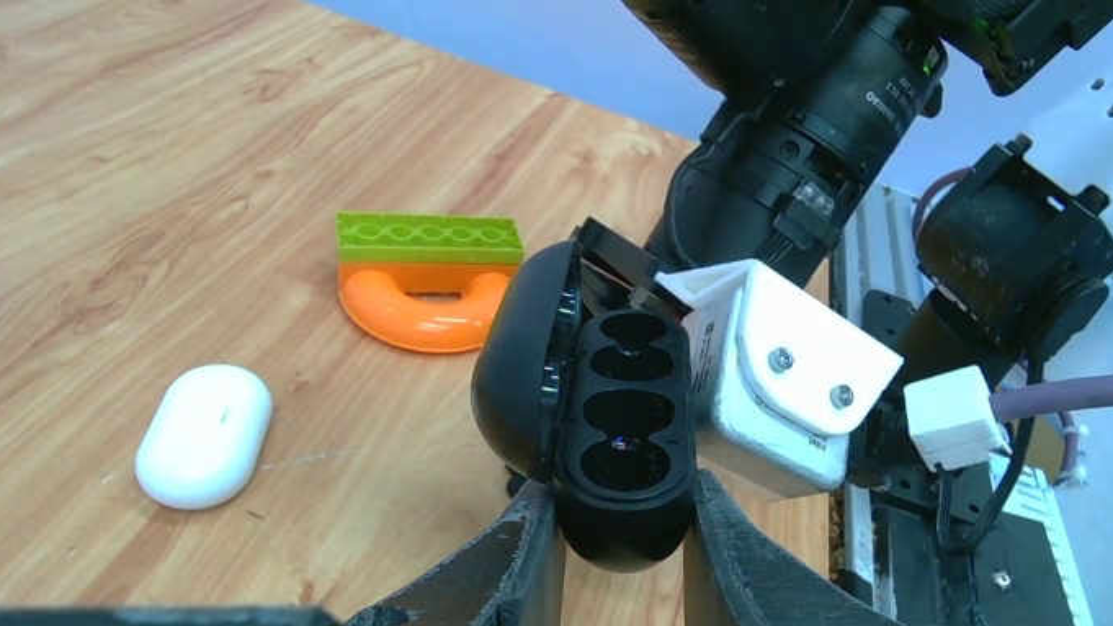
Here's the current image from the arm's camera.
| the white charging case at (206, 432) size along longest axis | 62 millimetres |
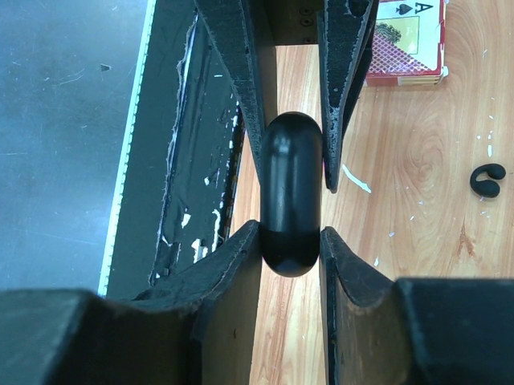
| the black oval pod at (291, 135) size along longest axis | 63 millimetres |
